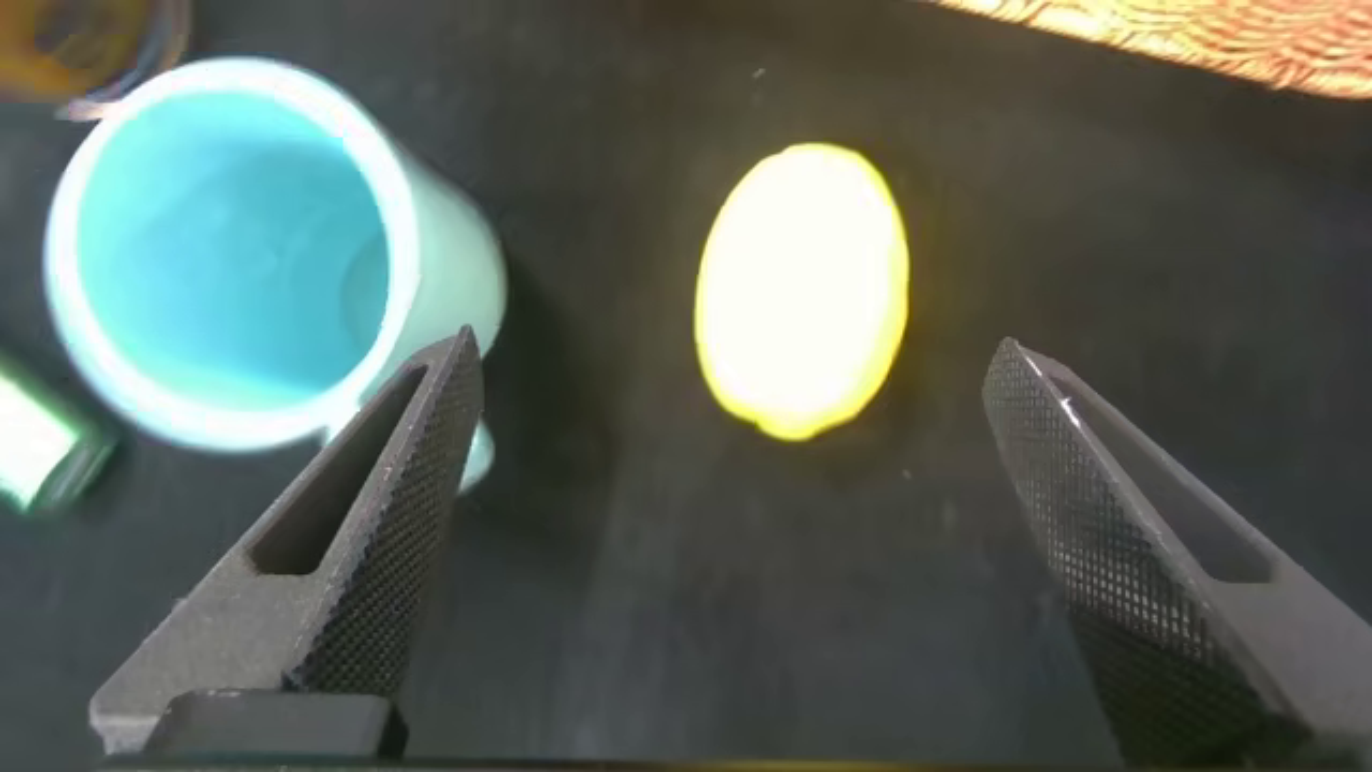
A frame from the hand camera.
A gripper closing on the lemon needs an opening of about 5.9 centimeters.
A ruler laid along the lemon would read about 8.4 centimeters.
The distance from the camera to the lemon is 19.0 centimeters.
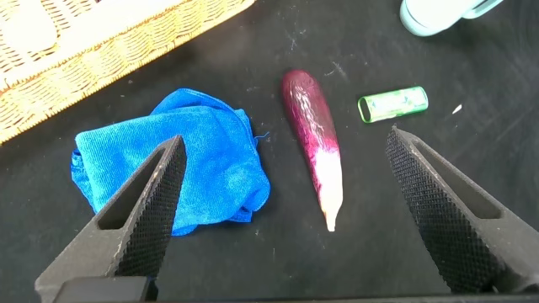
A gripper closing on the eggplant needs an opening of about 3.5 centimeters.
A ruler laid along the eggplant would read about 14.9 centimeters.
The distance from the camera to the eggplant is 27.4 centimeters.
